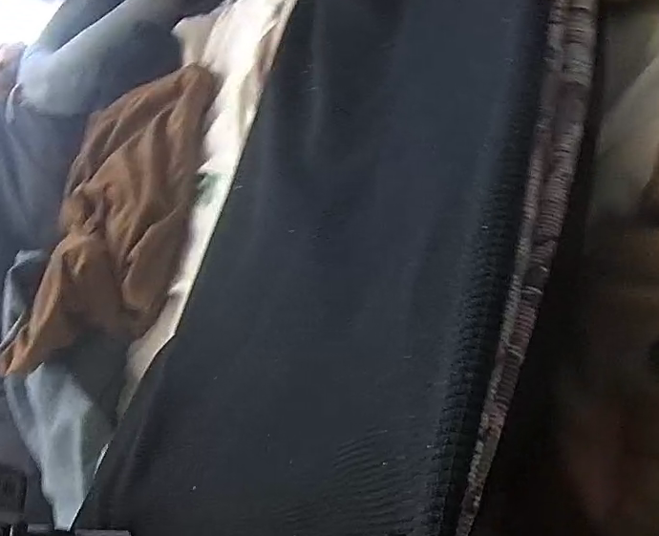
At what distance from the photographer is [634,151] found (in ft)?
0.621

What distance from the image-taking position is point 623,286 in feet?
0.595

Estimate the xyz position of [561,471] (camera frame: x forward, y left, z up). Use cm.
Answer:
(18.2, -6.4, -5.6)

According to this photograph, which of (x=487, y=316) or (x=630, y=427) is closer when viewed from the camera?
(x=487, y=316)

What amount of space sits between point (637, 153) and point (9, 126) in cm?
97.1

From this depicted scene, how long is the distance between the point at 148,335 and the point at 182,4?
1.517ft

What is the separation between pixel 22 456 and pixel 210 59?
57.4 centimetres

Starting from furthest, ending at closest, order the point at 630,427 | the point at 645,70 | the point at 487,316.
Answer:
the point at 645,70, the point at 630,427, the point at 487,316

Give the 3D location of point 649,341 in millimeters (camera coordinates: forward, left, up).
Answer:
(168, -82, -17)

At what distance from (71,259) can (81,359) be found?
11.5 centimetres

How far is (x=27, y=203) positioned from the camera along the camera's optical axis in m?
0.940

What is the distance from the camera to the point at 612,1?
223 mm

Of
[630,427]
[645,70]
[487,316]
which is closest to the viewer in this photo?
[487,316]

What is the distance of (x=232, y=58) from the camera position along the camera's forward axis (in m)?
0.714

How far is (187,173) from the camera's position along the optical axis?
26.93 inches

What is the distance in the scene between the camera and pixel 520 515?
19.0 centimetres

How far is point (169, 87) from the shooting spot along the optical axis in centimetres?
74.5

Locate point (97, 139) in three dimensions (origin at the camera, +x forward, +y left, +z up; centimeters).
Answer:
(79.7, 27.4, 15.6)

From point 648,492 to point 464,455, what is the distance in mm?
73

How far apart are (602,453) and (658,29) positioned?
134mm

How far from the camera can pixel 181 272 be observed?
64.1cm

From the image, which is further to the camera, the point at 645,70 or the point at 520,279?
the point at 645,70

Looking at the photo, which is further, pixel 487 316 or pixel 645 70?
pixel 645 70
